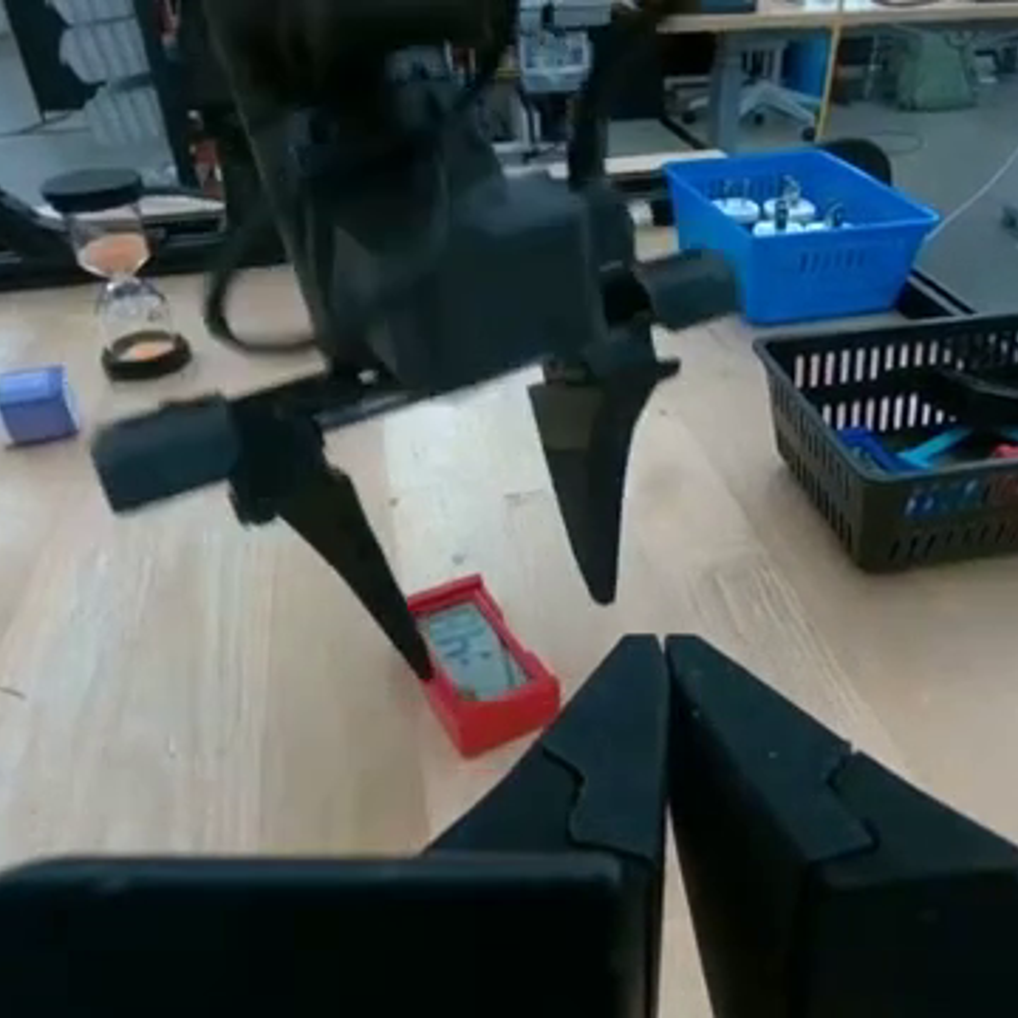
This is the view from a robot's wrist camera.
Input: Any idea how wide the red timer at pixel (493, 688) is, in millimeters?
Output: roughly 34 mm
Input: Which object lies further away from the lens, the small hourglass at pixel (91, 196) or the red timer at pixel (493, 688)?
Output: The small hourglass is farther.
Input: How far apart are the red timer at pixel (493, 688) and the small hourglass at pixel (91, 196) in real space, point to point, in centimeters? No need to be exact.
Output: Roughly 33 cm.
